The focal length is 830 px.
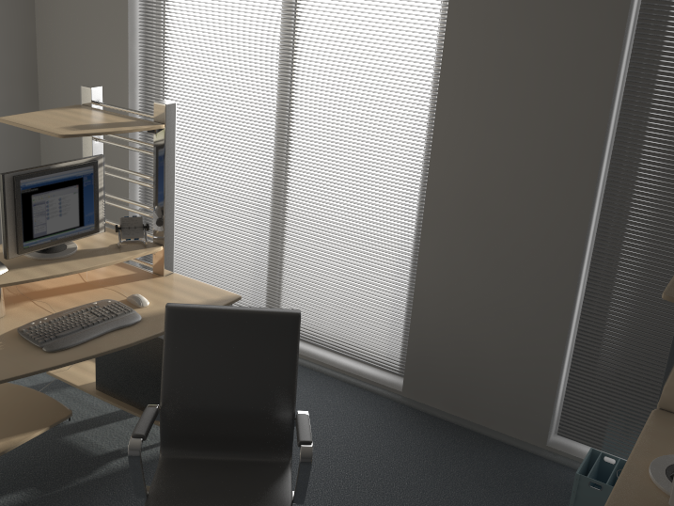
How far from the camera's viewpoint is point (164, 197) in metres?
3.85

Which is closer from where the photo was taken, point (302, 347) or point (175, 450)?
point (175, 450)

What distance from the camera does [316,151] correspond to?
14.7ft

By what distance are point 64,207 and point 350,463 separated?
176cm

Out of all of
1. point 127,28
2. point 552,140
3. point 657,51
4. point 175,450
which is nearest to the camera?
point 175,450

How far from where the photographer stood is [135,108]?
16.6 feet

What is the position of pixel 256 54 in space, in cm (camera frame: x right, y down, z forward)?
(-45, -111, 463)

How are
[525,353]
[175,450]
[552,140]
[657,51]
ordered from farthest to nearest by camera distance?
1. [525,353]
2. [552,140]
3. [657,51]
4. [175,450]

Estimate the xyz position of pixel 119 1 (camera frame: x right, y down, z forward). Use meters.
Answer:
(-1.27, -1.47, 4.81)

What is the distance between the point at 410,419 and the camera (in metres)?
4.35

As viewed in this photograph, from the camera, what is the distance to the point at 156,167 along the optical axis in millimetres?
3829

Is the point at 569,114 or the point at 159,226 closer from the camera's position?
the point at 569,114

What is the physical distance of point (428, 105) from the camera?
159 inches

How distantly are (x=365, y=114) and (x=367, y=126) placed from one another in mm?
63

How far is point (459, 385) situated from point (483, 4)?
1.89 metres

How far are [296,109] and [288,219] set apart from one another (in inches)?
24.2

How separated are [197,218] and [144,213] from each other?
1062 mm

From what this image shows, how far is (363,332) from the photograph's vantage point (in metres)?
4.61

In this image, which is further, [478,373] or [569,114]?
[478,373]

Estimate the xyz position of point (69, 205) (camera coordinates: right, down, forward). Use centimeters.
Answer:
(-119, -21, 369)

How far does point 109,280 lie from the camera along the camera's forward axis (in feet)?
12.8

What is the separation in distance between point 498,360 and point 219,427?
1.67 m

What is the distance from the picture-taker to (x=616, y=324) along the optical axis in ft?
12.7
